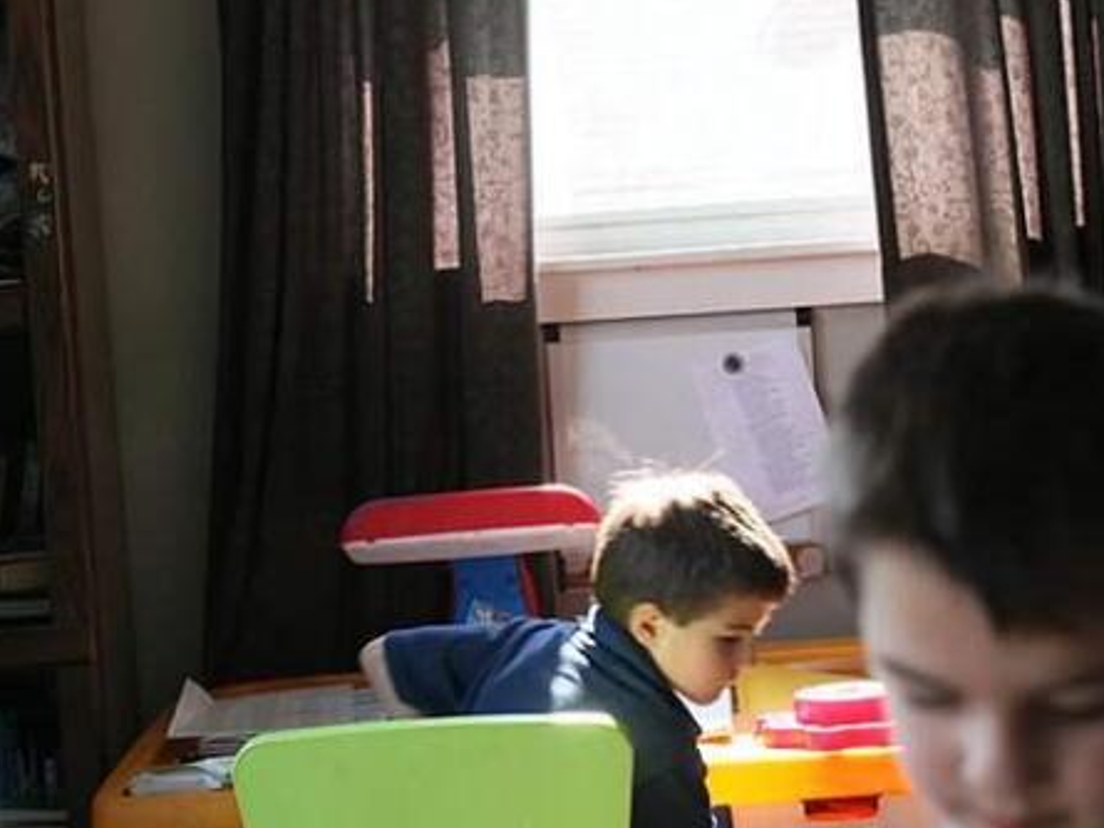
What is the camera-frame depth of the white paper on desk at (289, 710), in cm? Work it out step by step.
Opposite edges: (171, 717), (385, 717)
Actual size parallel to the image plane ≈ 22.1 cm
Size in pixels = 385 − 171 = 214 px
Focal length ≈ 2500 px
Depth = focal length × actual size / size in pixels = 2500 × 22.1 / 214 = 258.2 cm
